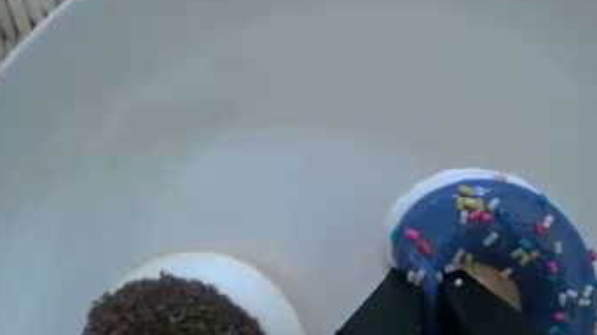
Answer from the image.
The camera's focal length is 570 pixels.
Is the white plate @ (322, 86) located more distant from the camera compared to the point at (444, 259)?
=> yes
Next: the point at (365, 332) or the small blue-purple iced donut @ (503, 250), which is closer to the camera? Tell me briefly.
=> The point at (365, 332), by the look of it.
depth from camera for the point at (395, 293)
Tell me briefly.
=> Approximately 8.8 centimetres.
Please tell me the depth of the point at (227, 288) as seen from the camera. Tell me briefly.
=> Maybe 11.9 centimetres.
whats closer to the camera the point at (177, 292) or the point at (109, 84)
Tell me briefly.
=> Going with the point at (177, 292).
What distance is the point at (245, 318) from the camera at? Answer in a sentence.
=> That's 11.3 centimetres.
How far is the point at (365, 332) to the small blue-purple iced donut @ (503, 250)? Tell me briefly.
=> Estimated: 4.1 centimetres.
